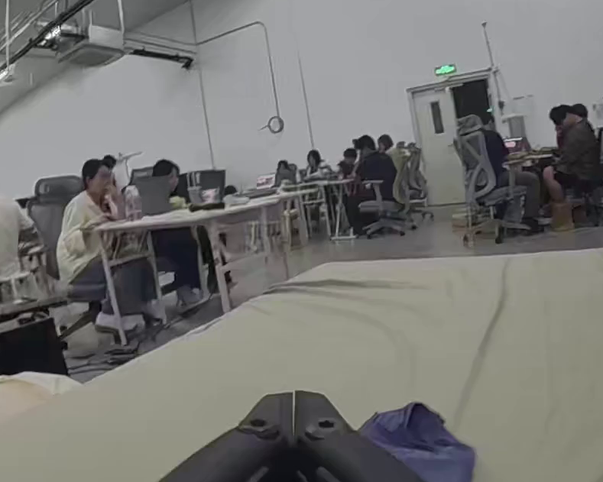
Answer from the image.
<question>Does the gap between the lens and pixel (395,204) exceed 3m? Return a boolean.</question>
<answer>True</answer>
<question>What's the range from the camera to pixel (522,177)?</question>
<answer>3.80m</answer>
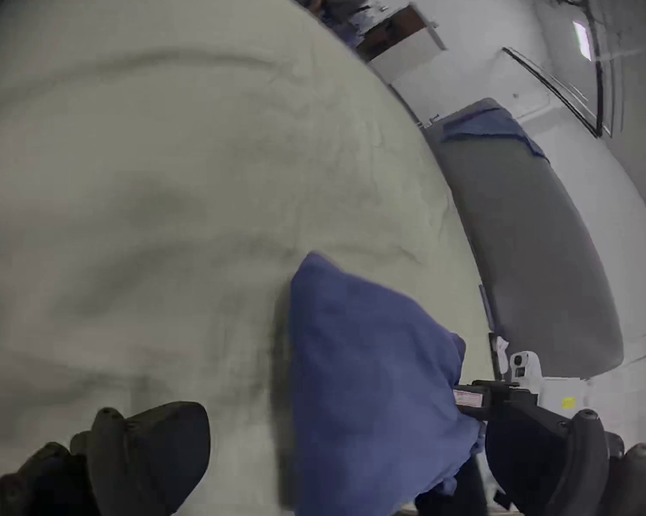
<question>Does the gap between the lens and pixel (395,67) exceed 3m? Return a boolean.</question>
<answer>True</answer>
<question>What's the range from the camera to pixel (473,208)?</question>
<answer>0.93m</answer>
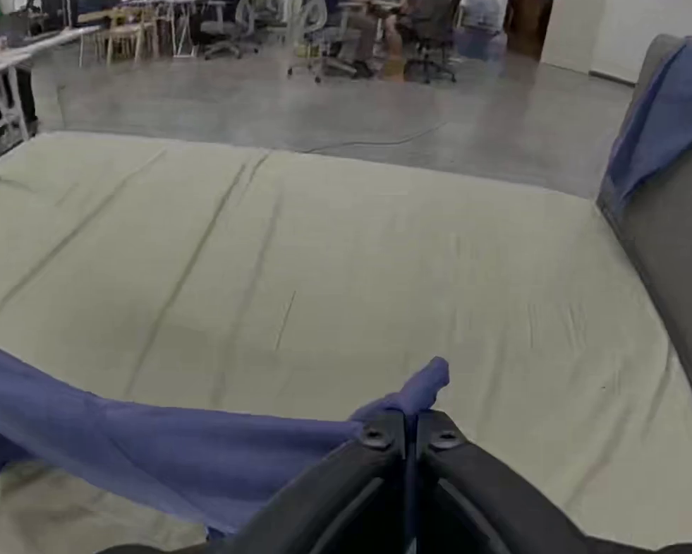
<question>Does the gap between the lens and pixel (111,91) exceed 6m? Return a boolean.</question>
<answer>False</answer>
<question>What's the range from the camera to pixel (344,110)?</question>
<answer>2.89m</answer>
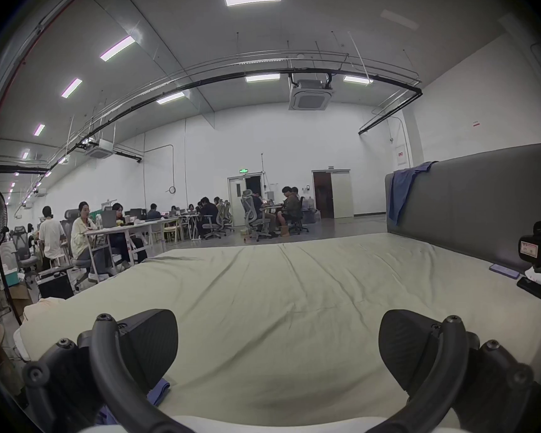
<question>Does the gap between the lens and pixel (317,78) exceed 2.1m? Return a boolean.</question>
<answer>True</answer>
<question>What's the range from the camera to pixel (158,278)?</question>
<answer>0.77m</answer>
